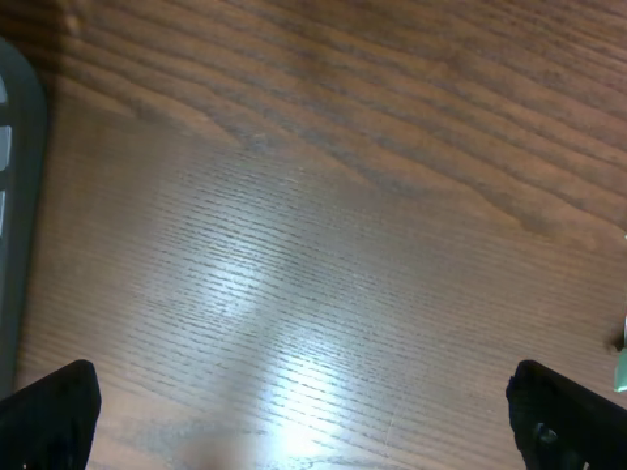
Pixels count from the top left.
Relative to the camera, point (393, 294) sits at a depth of 25.5 centimetres.
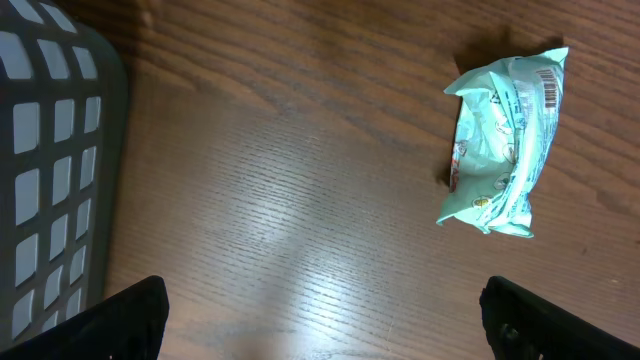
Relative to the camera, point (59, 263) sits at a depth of 19.7 centimetres.
